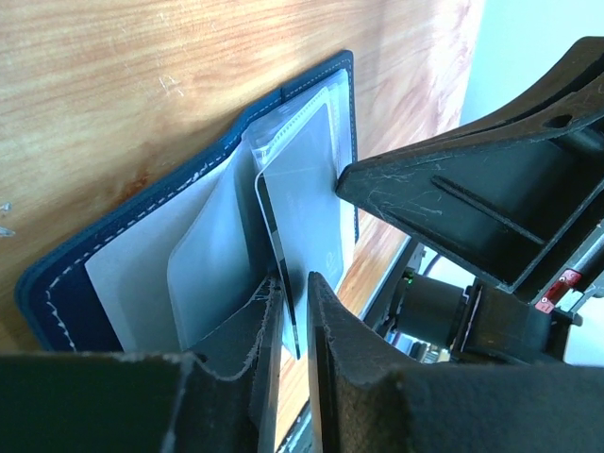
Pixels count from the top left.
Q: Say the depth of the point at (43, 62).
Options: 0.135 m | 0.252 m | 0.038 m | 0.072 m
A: 0.072 m
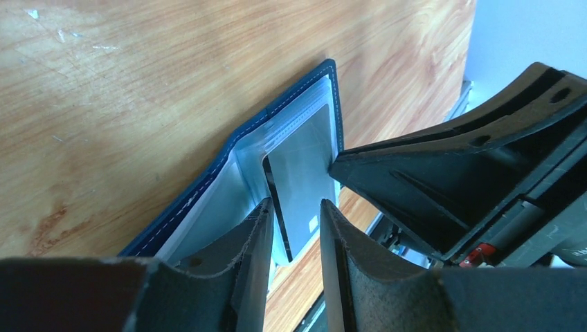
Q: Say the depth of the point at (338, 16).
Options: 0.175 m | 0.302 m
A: 0.175 m
